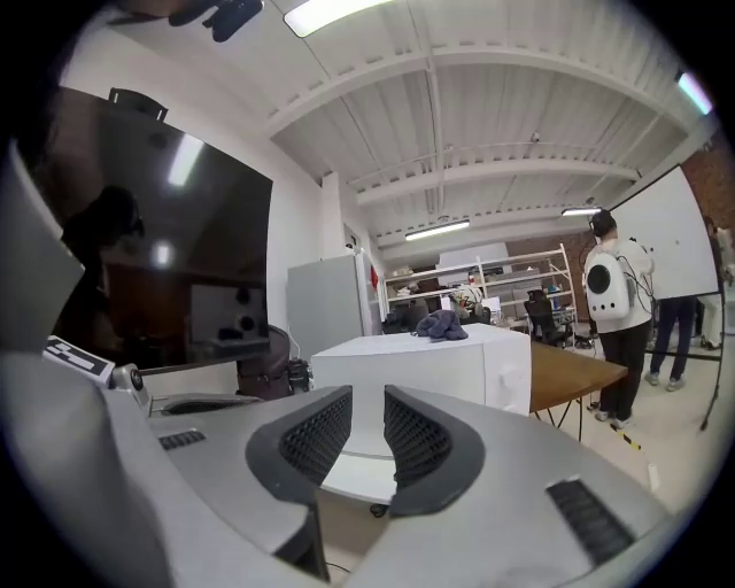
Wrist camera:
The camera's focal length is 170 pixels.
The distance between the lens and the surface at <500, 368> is 25 centimeters.
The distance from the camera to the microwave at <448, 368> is 28 centimeters.
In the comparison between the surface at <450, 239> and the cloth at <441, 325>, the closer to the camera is the cloth at <441, 325>.
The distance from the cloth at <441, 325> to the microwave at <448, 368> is 9 centimeters.
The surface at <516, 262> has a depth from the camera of 276 centimeters.
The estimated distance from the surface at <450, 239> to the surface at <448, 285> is 103 centimeters.
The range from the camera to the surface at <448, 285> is 354 centimeters.
